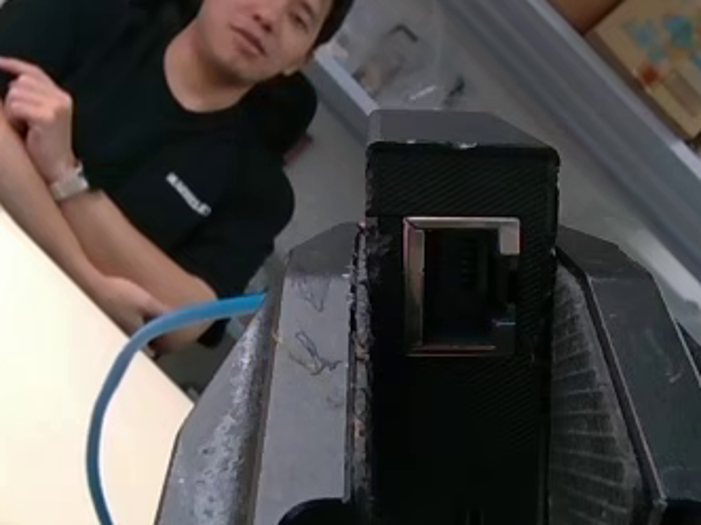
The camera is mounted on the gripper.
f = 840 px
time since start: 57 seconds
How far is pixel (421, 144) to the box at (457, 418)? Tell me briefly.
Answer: About 2.9 cm apart.
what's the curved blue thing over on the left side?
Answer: it looks like a blue cable.
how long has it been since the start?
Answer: 57 seconds
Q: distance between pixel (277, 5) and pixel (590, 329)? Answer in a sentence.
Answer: I'd say 96.9 cm.
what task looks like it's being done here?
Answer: no clear task going on
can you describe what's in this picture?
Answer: a dark device with a rectangular metal-edged port is up close, with someone in a black t-shirt sitting by a pale table behind it.
